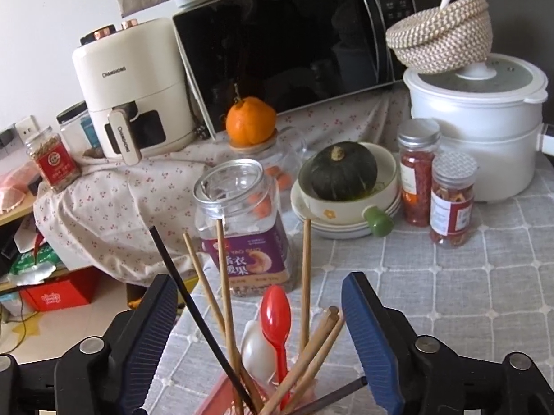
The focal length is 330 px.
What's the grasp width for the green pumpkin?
0.099 m
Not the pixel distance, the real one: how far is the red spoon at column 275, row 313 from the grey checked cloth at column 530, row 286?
0.333 m
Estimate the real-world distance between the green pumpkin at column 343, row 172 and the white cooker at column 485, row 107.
0.220 m
